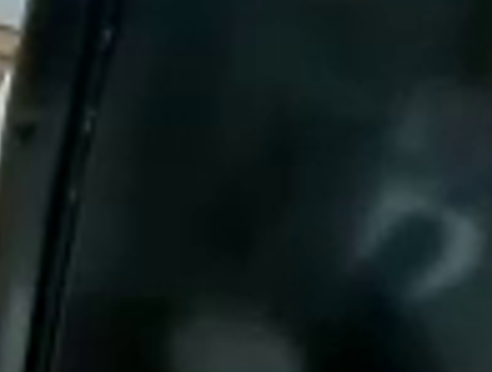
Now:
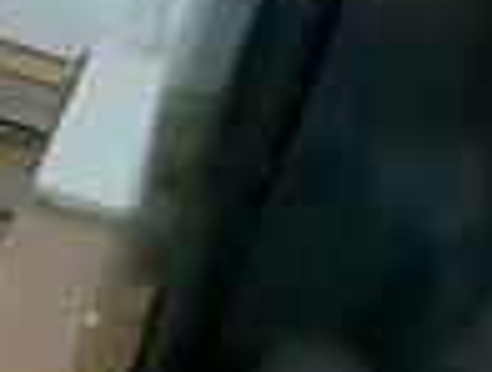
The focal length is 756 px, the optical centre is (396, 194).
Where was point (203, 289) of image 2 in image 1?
[39, 253]
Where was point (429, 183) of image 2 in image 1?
[284, 123]
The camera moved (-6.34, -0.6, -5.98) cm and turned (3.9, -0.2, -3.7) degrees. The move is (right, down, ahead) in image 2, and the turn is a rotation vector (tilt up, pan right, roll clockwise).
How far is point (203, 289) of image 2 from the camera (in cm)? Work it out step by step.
Match in image 1: (39, 253)
Lens distortion: too large to triangulate
Estimated depth ≈ 37.7 cm
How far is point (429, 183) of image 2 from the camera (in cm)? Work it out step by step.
Match in image 1: (284, 123)
Lens distortion: small
Without the rotation = (284, 123) rotated by (-3.9, 0.2, 3.7) degrees = (290, 168)
Disparity in x = 290 − 429 = -139 px
Pixels from centre = 290 − 396 = -106 px
Depth = (focal length × move right − pixels from centre × move ahead) ÷ disparity = (756 × (-6.34) − (-106) × (-5.98)) ÷ (-139) = (-4793.04 − 633.88) ÷ (-139) = -5426.92 ÷ (-139) = 39.0 cm
